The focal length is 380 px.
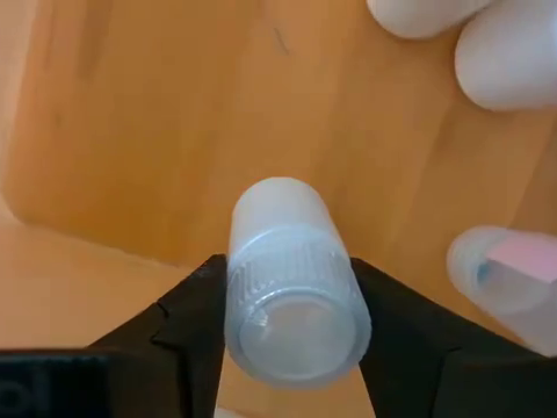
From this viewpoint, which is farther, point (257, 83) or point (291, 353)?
point (257, 83)

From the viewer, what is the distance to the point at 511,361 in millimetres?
49

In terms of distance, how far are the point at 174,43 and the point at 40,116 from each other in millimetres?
60

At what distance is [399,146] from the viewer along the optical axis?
15.4 centimetres

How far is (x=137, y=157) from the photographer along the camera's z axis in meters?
0.146

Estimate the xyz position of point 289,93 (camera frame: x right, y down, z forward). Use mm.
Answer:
(4, -45, 147)

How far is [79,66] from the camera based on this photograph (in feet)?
0.455

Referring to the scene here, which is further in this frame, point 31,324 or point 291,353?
point 31,324

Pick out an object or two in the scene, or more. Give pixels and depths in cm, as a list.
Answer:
- bottle (287, 285): 7.9 cm

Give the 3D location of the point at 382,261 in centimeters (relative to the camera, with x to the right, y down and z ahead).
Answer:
(4.4, 2.2, 16.1)

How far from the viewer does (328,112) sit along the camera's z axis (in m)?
0.149

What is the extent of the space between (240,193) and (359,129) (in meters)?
0.053

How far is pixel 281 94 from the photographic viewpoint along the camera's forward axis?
0.147 m

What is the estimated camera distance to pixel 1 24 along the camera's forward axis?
0.132 m

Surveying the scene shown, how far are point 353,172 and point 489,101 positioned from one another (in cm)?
5.5

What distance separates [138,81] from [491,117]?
0.140 m

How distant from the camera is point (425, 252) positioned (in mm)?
162

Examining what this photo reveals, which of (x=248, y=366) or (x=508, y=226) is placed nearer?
(x=248, y=366)
